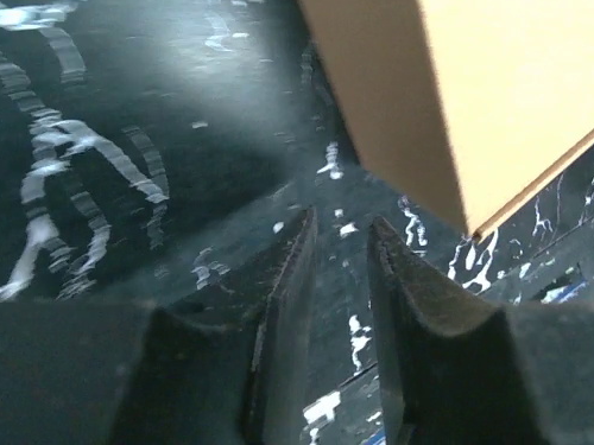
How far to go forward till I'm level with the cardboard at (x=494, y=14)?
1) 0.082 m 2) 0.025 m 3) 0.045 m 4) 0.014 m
4)

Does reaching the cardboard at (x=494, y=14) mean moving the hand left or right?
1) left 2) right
2)

